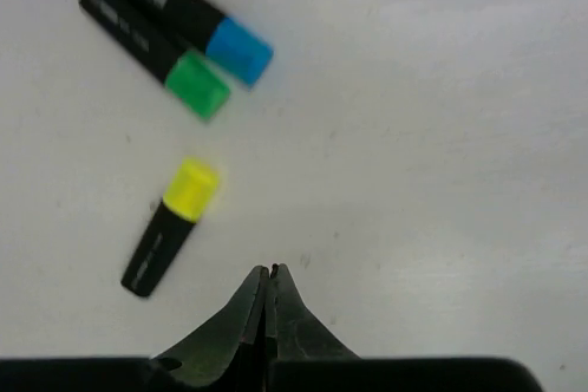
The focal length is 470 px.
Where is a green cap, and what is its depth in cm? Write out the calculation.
Position in the image: (189, 80)
Endpoints: (174, 65), (220, 105)
Size in the image = √((220 − 174)² + (105 − 65)²) = 61 px
True size ≈ 3.5 cm
Distance = focal length × true size / size in the image = 470 × 3.5 / 61 = 27.0 cm
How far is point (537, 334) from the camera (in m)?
0.294
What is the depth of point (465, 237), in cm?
28.5
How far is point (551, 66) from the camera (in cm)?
25.4
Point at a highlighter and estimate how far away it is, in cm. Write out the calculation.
Position in the image: (189, 193)
Endpoints: (152, 218), (186, 238)
Size in the image = √((186 − 152)² + (238 − 218)²) = 39 px
True size ≈ 2.5 cm
Distance = focal length × true size / size in the image = 470 × 2.5 / 39 = 30.1 cm
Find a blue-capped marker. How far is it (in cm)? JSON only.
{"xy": [165, 1], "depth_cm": 26.4}
